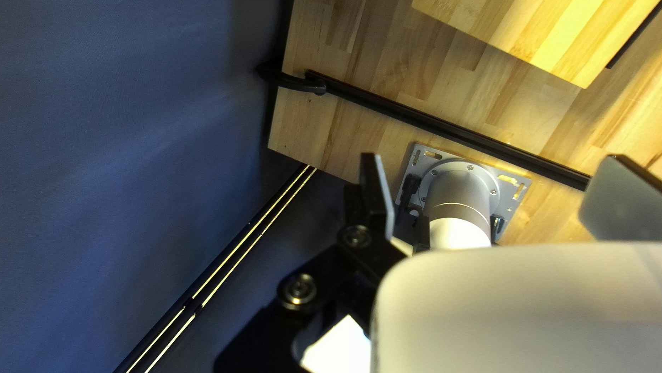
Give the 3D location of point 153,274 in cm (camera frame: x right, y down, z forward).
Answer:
(-26.3, 13.0, 55.6)

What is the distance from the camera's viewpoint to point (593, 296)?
0.222ft

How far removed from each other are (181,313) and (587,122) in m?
0.697

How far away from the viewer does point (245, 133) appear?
0.658m

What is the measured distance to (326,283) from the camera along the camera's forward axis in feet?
0.313

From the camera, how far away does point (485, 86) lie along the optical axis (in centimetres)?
53.8

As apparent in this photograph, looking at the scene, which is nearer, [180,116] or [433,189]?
[180,116]

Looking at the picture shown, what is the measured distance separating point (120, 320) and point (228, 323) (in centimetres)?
21.0

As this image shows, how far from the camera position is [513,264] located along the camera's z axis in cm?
7.4

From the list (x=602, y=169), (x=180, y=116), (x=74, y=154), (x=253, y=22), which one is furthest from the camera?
(x=253, y=22)

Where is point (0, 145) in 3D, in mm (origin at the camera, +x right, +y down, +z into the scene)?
(-246, -30, 275)

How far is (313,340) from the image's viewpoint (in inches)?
3.90

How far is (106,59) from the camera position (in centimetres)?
33.1

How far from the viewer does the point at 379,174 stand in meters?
0.124

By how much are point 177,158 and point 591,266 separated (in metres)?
0.493

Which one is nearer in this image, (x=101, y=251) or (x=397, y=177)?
(x=101, y=251)

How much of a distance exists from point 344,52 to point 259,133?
0.766 feet

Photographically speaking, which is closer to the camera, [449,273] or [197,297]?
[449,273]

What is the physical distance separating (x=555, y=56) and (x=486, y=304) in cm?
37.6

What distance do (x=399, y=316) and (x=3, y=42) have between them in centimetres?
32.2

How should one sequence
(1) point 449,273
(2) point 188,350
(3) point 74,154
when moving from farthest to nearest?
(2) point 188,350
(3) point 74,154
(1) point 449,273

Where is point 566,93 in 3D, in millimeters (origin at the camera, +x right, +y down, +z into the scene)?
(323, -127, 512)

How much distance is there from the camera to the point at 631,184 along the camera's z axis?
4.92 inches
